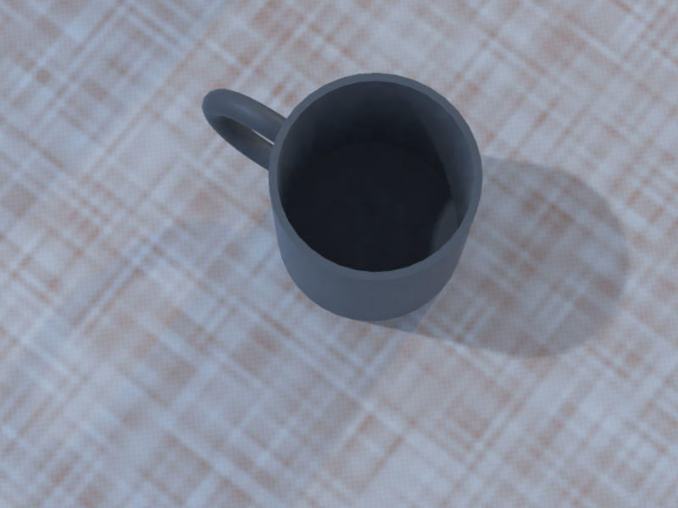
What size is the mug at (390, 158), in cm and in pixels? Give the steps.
Physical size ≈ 7.5 cm
Edges: (275, 221), (464, 119)
Size in pixels = √((464 − 275)² + (221 − 119)²) = 215 px
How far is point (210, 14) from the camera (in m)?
0.69
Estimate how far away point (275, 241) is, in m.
0.67
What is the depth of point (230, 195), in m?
0.68
